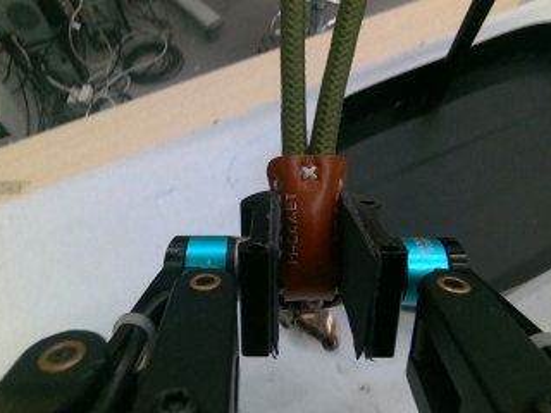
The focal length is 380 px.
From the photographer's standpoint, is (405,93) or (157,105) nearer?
(405,93)

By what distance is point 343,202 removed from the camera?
85mm

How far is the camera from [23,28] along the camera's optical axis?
1.138 m

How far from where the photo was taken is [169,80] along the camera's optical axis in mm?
1345

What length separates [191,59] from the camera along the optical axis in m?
1.410

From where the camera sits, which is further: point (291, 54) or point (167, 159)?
point (167, 159)

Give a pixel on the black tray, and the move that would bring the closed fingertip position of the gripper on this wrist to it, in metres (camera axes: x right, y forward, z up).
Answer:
(526,172), offset (0.163, 0.142, 0.030)

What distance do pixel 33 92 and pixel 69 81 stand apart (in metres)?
0.128

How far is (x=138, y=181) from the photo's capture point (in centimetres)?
26.6

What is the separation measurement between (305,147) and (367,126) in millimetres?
211

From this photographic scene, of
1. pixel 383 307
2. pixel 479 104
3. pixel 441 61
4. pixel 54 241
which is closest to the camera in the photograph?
pixel 383 307

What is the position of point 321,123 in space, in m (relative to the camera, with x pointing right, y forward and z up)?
(0.011, 0.087, 0.019)

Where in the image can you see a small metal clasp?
(317, 324)

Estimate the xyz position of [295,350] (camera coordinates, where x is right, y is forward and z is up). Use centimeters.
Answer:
(1.1, 20.1, -7.7)

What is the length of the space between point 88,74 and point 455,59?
142.9 cm

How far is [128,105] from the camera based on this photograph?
1.105 ft

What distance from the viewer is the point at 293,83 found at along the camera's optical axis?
85mm

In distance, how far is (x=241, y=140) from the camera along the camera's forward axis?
0.926 ft

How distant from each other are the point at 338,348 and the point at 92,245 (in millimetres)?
166
